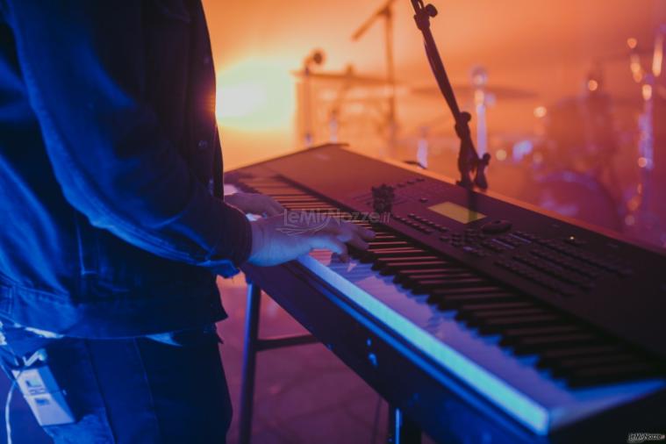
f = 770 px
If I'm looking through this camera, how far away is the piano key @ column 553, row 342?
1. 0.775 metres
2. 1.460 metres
1.
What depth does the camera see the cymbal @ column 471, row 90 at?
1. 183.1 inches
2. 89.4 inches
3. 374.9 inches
2.
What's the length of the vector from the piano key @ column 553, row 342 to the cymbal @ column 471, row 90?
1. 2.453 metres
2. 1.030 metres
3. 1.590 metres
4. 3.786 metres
3.
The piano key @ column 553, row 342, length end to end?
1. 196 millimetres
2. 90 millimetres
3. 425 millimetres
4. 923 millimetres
2.
